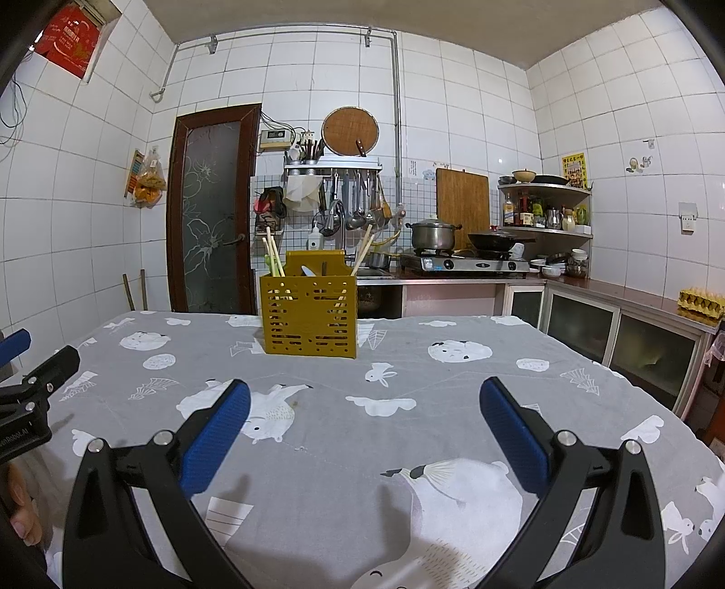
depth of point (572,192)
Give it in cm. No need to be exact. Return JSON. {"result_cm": 147}
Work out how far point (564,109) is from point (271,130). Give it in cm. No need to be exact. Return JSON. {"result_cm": 224}
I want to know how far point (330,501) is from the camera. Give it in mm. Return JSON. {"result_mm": 164}
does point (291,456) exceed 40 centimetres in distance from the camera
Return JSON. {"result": false}
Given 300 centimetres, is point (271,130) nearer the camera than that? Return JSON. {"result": true}
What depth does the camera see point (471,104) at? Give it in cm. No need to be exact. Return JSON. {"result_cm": 166}
